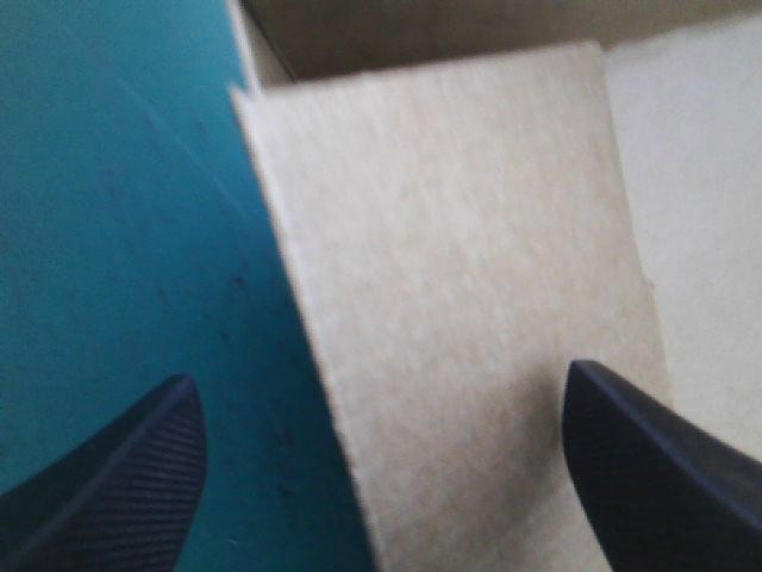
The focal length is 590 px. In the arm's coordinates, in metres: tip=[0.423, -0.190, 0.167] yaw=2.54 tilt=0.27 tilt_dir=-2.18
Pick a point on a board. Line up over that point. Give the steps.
Board: pixel (464, 299)
Where the gripper would land: (384, 411)
Offset right in the image ≈ 0.015 m
Offset up in the image ≈ 0.024 m
Image right, in the arm's axes = (cos(yaw), sin(yaw)) = (cos(2.54), sin(2.54)) = (-0.824, 0.566)
Image up, in the arm's axes = (-sin(yaw), cos(yaw)) = (-0.566, -0.824)
Move = offset right * image right + offset up * image up = 0.015 * (-0.824, 0.566) + 0.024 * (-0.566, -0.824) = (-0.026, -0.011) m
New position = tip + move = (0.423, -0.190) + (-0.026, -0.011) = (0.397, -0.201) m
Distance to move = sqrt((-0.026)^2 + (-0.011)^2) = 0.028 m
Lined up to begin with (within 0.02 m)? 0.028 >= 0.02, so no
